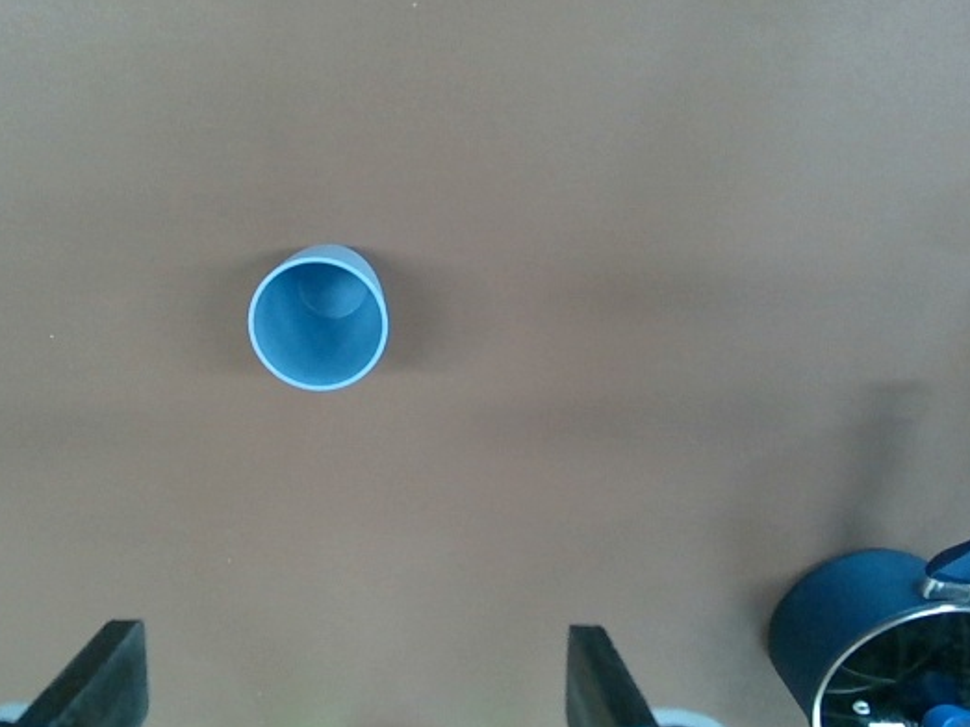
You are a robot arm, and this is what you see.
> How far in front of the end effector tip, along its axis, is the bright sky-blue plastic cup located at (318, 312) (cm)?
35.0 centimeters
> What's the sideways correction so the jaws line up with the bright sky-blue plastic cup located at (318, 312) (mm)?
left by 51 millimeters
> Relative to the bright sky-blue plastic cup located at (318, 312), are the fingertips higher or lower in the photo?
lower
